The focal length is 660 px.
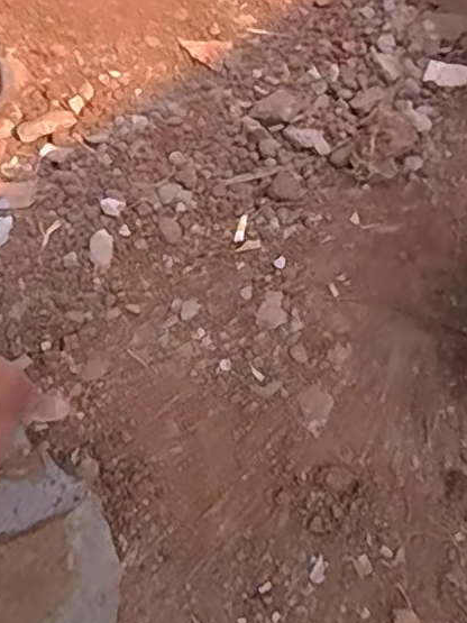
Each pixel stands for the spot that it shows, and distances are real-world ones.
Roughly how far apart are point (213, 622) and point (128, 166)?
1.692ft

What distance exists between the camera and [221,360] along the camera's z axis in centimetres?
71.5

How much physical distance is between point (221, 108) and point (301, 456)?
1.509 feet

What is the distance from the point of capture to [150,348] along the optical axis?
0.736 metres

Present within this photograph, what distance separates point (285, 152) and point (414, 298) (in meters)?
0.263

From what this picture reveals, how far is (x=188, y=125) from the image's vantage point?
0.849 m

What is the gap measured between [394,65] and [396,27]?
0.076 meters

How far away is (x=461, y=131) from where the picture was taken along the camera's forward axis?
84.9 cm

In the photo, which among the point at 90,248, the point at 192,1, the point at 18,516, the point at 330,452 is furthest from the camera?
the point at 192,1

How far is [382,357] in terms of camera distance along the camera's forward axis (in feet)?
2.219

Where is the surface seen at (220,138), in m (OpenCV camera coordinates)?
(-0.017, -0.226, 0.838)

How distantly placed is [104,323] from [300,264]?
232 millimetres

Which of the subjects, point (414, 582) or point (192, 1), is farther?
point (192, 1)

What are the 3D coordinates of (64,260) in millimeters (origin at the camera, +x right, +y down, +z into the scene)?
(-203, -64, 799)

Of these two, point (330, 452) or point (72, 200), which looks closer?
point (330, 452)

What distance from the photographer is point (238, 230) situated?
806 mm

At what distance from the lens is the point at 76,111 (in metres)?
0.853

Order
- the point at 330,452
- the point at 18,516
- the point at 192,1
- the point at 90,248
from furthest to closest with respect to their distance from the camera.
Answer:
the point at 192,1, the point at 90,248, the point at 330,452, the point at 18,516

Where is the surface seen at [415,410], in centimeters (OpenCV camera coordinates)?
(17.2, 8.9, 64.4)

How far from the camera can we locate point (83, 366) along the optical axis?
29.23 inches

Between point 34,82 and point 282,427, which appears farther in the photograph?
point 34,82

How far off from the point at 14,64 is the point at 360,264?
0.532 metres

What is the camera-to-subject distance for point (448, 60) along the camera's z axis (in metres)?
0.889
